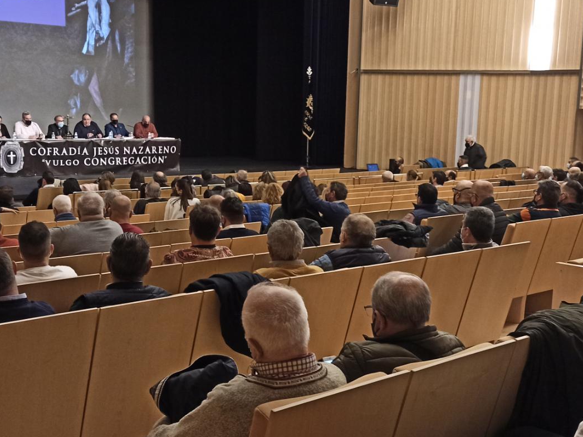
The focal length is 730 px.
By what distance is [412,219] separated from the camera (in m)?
5.19

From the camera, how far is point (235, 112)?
1792 cm

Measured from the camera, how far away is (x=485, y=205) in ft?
18.2

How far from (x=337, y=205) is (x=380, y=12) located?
10190mm

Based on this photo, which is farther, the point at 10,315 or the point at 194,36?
the point at 194,36

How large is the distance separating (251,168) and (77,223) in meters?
9.94

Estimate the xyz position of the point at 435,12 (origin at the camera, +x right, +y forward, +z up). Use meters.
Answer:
(2.75, 14.25, 3.96)

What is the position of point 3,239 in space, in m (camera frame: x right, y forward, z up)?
(-1.63, 4.02, -0.12)

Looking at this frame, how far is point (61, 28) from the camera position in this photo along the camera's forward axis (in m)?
14.2

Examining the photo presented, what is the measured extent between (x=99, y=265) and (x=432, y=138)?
11.8 metres

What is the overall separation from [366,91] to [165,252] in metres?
11.6

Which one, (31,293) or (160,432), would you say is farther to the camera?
(31,293)

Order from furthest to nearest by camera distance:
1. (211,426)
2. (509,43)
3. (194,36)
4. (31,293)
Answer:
(194,36), (509,43), (31,293), (211,426)

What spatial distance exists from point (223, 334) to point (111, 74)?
43.2 ft

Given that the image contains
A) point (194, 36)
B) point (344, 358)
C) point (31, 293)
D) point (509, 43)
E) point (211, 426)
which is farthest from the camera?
point (194, 36)

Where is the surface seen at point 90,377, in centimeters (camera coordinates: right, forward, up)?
(-72, 256, -57)

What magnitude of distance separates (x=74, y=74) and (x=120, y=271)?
41.8 ft

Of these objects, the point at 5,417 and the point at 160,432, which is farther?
the point at 5,417

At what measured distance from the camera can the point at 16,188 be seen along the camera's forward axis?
10.0 m

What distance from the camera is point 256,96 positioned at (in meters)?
17.4

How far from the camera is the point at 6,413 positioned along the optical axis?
90.5 inches

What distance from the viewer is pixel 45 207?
7422mm

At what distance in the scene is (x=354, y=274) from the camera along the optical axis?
11.2 feet
